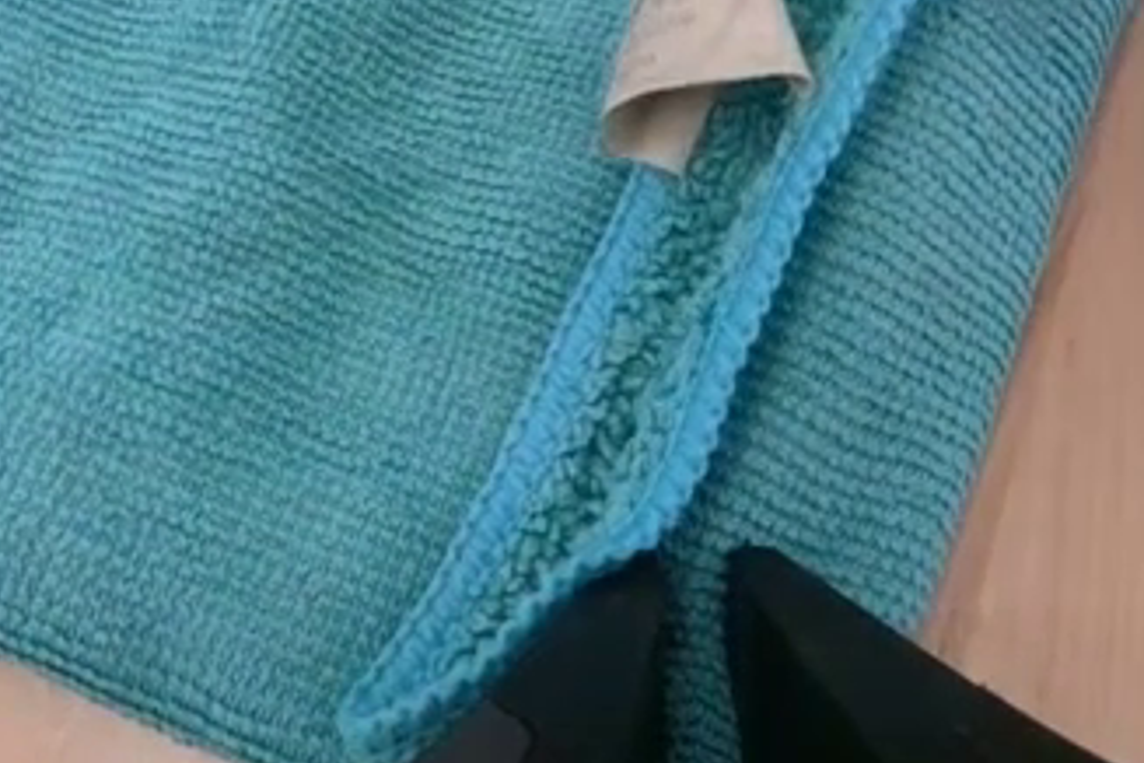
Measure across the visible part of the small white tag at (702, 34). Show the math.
True size ~ 1.9 cm
Edge pixels: (618, 67), (781, 4)
Size in the image = sqrt((781 - 618)**2 + (67 - 4)**2) = 175 px
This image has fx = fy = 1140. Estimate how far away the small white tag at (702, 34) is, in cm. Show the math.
Distance from the camera = focal length * true size / size in the image = 1140 * 1.9 / 175 = 12.4 cm
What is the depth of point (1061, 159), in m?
0.123
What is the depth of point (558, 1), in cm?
13.0
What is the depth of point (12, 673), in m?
0.107
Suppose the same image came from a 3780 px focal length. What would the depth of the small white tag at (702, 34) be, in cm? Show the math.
Distance from the camera = focal length * true size / size in the image = 3780 * 1.9 / 175 = 41.0 cm
